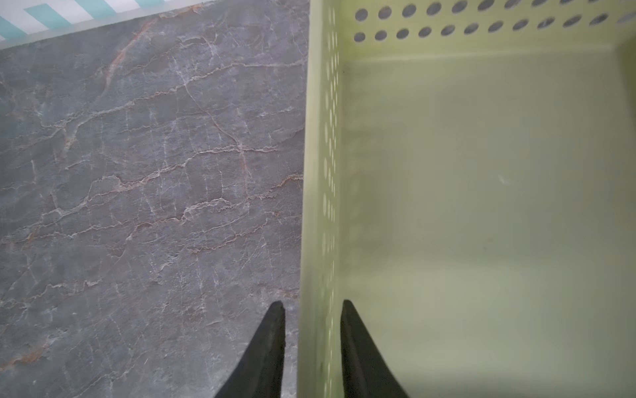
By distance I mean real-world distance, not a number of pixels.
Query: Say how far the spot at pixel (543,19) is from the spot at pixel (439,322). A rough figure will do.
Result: ~19 cm.
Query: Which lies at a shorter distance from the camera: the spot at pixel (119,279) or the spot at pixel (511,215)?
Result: The spot at pixel (511,215).
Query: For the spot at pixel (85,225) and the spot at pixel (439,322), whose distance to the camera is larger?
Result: The spot at pixel (85,225).
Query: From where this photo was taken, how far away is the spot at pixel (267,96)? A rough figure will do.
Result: ~18 cm.
